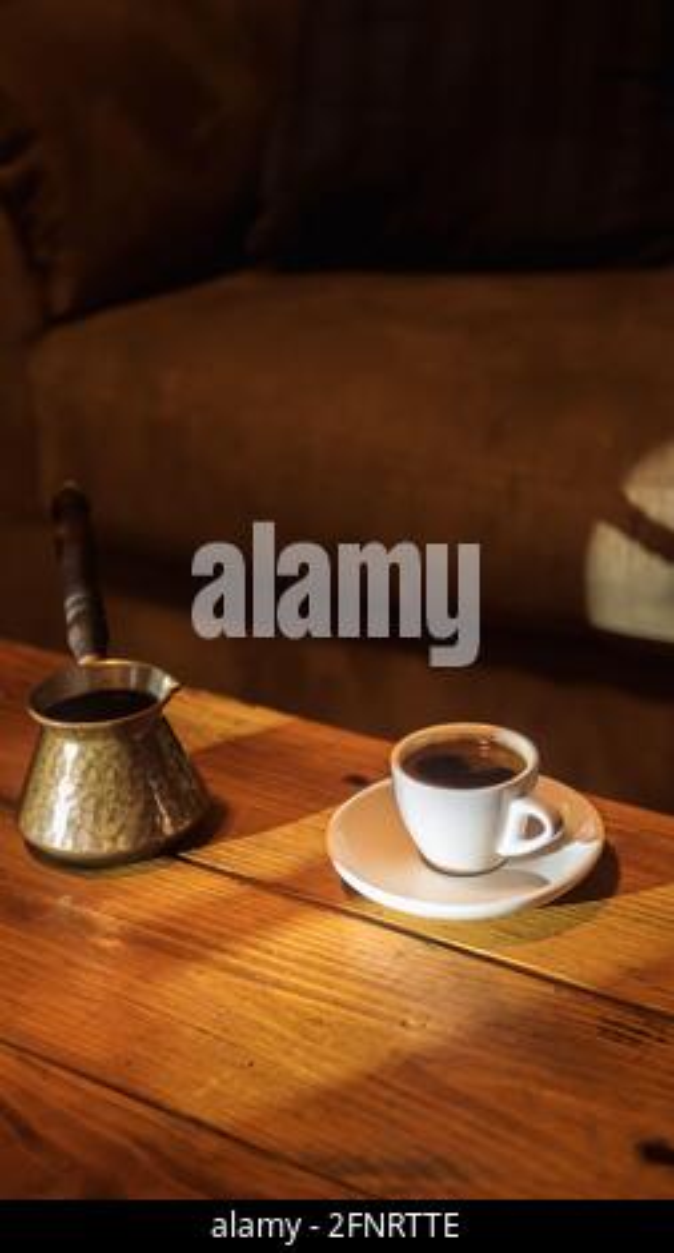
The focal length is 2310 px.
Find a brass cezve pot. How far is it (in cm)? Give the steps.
Pixel: (102, 753)
Endpoints: (70, 489), (118, 859)
Size in the image = √((118 - 70)² + (859 - 489)²) = 373 px
Actual size ≈ 17.0 cm
Distance = focal length × actual size / size in the image = 2310 × 17.0 / 373 = 105.3 cm
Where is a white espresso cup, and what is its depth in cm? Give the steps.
Pixel: (472, 806)
Endpoints: (392, 763), (552, 841)
Size in the image = √((552 - 392)² + (841 - 763)²) = 178 px
Actual size ≈ 7.8 cm
Distance = focal length × actual size / size in the image = 2310 × 7.8 / 178 = 101.2 cm
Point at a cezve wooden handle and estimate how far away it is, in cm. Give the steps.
Pixel: (78, 574)
Endpoints: (67, 483), (91, 659)
Size in the image = √((91 - 67)² + (659 - 483)²) = 178 px
Actual size ≈ 8.3 cm
Distance = focal length × actual size / size in the image = 2310 × 8.3 / 178 = 107.7 cm
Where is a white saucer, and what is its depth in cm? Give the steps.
Pixel: (456, 894)
Endpoints: (329, 854), (595, 859)
Size in the image = √((595 - 329)² + (859 - 854)²) = 266 px
Actual size ≈ 11.9 cm
Distance = focal length × actual size / size in the image = 2310 × 11.9 / 266 = 103.3 cm
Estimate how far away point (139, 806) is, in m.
1.055
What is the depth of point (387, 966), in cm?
98.1
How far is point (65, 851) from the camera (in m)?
1.055
